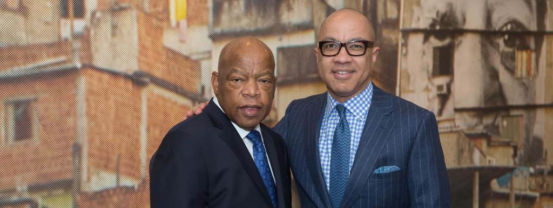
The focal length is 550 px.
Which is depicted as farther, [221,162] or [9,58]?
[9,58]

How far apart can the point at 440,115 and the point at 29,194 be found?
2655 millimetres

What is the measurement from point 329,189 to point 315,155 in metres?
0.13

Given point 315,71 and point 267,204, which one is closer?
point 267,204

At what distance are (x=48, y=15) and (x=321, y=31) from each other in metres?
1.39

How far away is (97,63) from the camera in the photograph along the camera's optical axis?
2.72 metres

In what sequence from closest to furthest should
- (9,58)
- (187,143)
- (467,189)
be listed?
(187,143) → (9,58) → (467,189)

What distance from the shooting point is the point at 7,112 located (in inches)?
102

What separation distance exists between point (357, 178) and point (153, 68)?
1405 millimetres

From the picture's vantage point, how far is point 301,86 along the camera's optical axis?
3.27 meters

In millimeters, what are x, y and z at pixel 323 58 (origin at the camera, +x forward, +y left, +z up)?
(2043, -174, 168)

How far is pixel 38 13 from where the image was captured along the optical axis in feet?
8.54

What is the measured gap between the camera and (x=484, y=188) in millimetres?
4059

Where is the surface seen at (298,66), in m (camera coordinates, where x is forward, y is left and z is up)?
(3.25, -0.13, 0.22)

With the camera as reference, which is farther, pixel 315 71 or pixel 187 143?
pixel 315 71

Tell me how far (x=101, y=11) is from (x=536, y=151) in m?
3.35

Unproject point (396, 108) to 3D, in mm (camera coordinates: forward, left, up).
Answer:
(2014, -441, -15)

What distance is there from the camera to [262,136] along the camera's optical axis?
1.81 metres

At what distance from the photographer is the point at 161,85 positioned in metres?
2.93

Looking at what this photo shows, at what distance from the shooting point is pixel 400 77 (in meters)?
3.65

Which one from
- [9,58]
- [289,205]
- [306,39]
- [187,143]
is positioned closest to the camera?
[187,143]

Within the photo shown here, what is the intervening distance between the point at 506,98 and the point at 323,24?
8.44 ft

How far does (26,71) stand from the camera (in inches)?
102
